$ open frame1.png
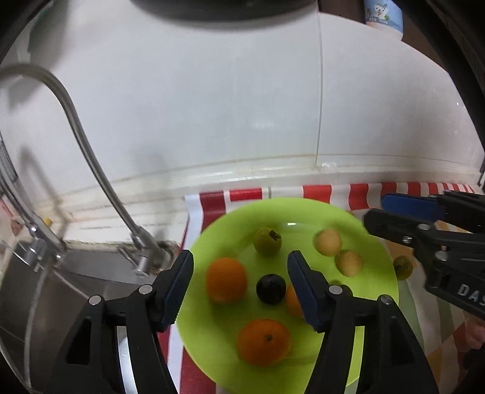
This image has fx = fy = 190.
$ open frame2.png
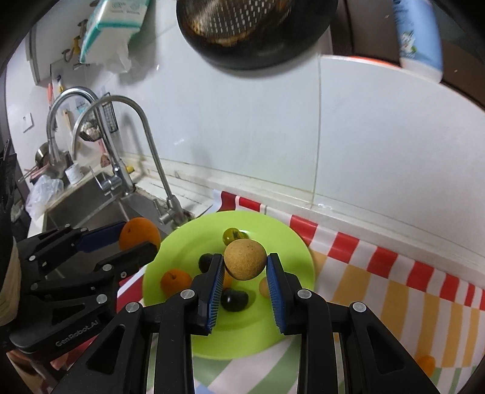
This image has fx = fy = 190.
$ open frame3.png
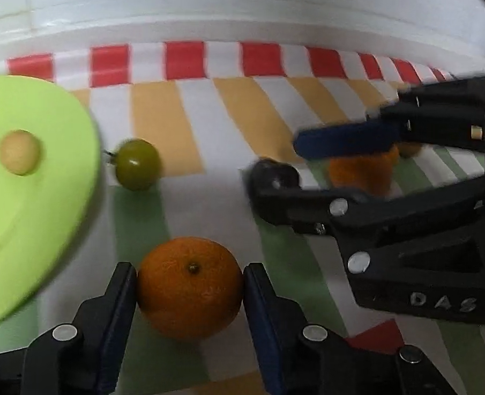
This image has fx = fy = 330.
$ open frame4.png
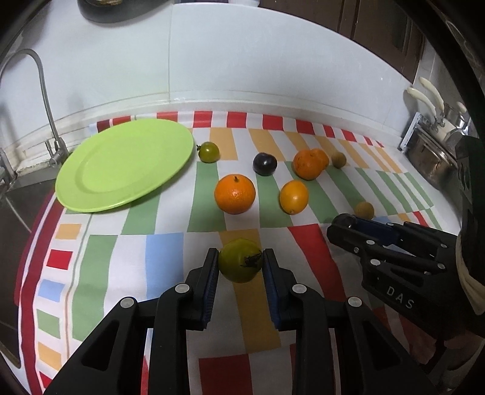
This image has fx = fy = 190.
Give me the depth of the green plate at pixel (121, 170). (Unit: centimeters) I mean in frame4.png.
Somewhere near 21.3 centimetres.

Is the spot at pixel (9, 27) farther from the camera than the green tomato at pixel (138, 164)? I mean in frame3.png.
Yes

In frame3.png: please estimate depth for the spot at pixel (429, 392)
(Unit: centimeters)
Roughly 5.9 centimetres.

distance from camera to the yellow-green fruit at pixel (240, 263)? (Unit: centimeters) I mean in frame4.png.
10.8 centimetres from the camera.

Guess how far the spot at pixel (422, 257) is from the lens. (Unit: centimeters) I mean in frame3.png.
8.2 centimetres from the camera.

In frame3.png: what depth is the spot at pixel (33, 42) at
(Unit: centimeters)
About 20.9 centimetres from the camera.

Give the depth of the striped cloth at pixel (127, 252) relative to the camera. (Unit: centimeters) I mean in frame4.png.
Estimated at 14.5 centimetres.

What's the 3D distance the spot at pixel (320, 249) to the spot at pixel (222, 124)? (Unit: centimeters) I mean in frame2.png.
My estimate is 24.4 centimetres.

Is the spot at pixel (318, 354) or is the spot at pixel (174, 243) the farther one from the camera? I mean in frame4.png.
The spot at pixel (174, 243) is further away.

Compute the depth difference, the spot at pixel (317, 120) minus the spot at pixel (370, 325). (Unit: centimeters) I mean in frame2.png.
By about 14.2 centimetres.

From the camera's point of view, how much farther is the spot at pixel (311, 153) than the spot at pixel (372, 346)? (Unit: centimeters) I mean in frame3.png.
I'd say 3.0 centimetres.

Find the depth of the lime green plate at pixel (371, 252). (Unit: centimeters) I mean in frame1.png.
It's roughly 16.0 centimetres from the lens.

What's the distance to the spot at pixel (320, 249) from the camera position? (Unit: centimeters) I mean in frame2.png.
About 25.0 centimetres from the camera.

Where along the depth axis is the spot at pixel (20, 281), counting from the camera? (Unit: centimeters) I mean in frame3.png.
Somewhere near 11.4 centimetres.

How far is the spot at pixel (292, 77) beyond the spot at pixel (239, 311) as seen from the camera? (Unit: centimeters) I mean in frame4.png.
About 17.8 centimetres further away.

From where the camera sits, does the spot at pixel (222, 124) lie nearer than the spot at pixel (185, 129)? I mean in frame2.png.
Yes

